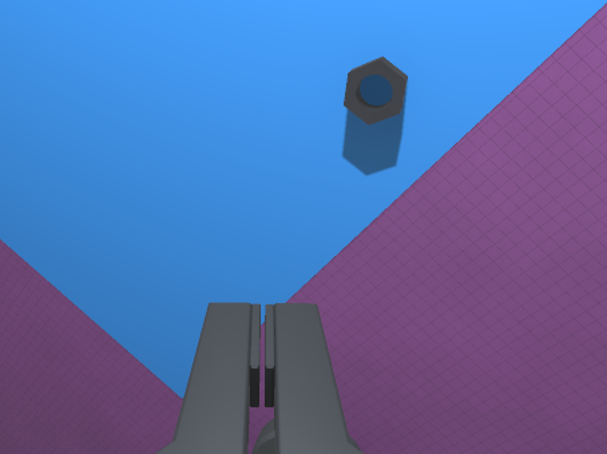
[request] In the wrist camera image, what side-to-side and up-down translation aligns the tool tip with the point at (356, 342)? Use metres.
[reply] right: 0.066 m, then down: 0.201 m
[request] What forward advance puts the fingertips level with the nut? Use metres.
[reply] 0.227 m
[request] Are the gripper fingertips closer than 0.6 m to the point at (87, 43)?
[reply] yep
